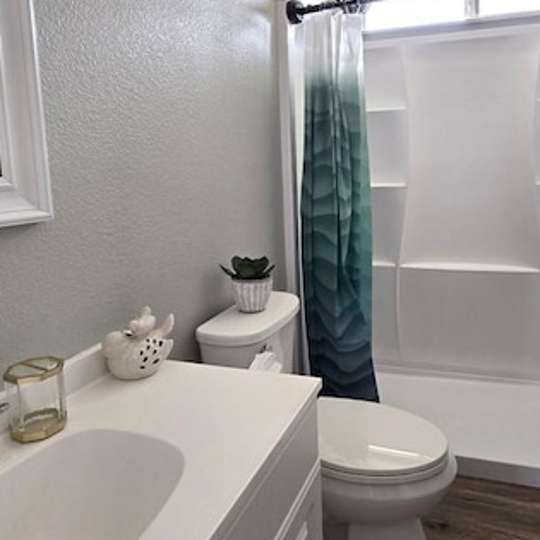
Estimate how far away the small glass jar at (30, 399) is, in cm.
79.0
